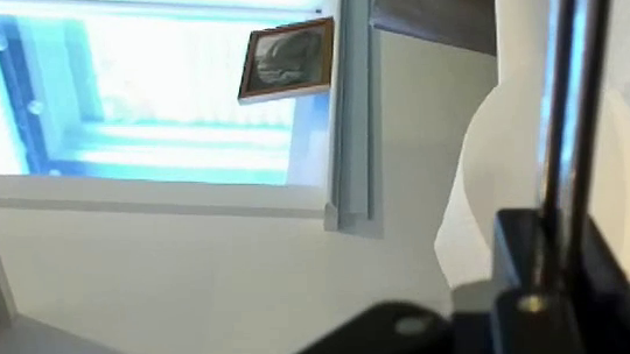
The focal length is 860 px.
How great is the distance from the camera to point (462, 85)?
1.312 metres

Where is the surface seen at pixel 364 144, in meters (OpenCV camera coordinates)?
(0.070, -0.045, 1.189)

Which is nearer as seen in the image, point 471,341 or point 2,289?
point 471,341

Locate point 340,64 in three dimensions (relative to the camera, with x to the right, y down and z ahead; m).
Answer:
(0.041, -0.178, 1.350)

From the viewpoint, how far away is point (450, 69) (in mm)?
1345

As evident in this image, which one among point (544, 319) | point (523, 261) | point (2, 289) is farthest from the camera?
point (2, 289)

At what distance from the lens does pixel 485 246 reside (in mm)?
436

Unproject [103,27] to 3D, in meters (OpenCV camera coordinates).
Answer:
(-0.413, -0.296, 1.726)

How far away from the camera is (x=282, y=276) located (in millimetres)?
999

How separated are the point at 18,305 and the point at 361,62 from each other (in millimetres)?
641

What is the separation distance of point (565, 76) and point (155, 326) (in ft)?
2.761

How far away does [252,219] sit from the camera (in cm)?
107.0

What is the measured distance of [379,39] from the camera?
4.623 feet

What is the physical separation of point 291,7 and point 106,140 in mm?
479

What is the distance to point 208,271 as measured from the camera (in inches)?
39.50

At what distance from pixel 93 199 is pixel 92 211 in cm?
2.3

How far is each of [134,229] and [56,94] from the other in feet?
2.846

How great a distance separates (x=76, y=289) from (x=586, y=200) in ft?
2.940

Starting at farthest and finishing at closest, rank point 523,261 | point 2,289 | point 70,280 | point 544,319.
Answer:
point 70,280 → point 2,289 → point 523,261 → point 544,319

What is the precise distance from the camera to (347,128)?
4.004 feet

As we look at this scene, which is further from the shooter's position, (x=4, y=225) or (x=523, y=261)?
(x=4, y=225)

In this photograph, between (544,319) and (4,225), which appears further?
(4,225)

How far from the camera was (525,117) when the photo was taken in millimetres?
434
